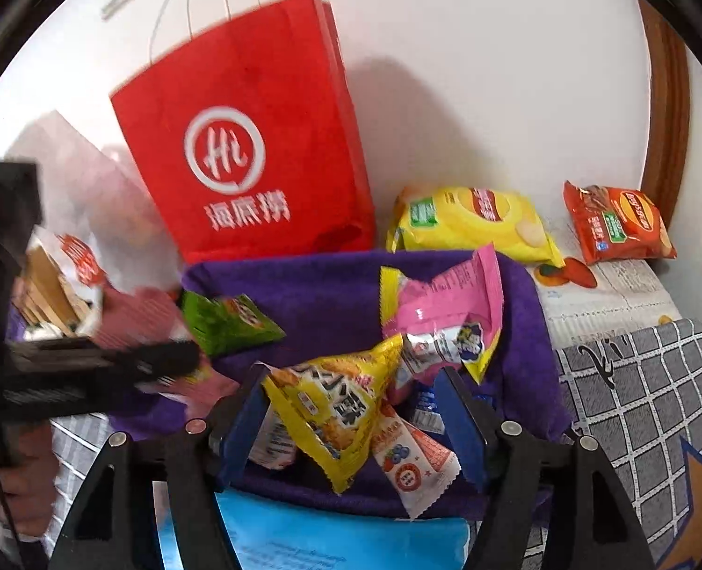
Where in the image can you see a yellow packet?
[333, 412]

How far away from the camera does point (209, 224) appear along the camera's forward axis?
0.287 m

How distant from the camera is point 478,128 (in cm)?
29.8

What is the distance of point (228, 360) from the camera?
0.241 m

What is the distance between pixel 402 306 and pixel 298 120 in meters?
0.170

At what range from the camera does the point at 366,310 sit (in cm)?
26.2

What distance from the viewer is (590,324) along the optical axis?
20.0 cm

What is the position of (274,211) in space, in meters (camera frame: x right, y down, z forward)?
(-0.073, -0.071, 0.266)

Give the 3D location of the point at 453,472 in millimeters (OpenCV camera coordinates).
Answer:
(45, 83, 103)

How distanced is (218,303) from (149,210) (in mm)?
190

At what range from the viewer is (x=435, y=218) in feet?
0.923

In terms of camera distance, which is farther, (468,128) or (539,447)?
(468,128)

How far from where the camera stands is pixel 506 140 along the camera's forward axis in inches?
11.77

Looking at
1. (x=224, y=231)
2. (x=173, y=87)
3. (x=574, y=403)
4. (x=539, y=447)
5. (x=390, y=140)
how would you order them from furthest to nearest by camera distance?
(x=390, y=140), (x=224, y=231), (x=173, y=87), (x=574, y=403), (x=539, y=447)

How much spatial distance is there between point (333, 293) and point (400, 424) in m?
0.166

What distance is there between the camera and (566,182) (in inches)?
12.12

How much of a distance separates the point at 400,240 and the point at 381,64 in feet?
0.706

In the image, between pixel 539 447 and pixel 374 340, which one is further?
pixel 374 340
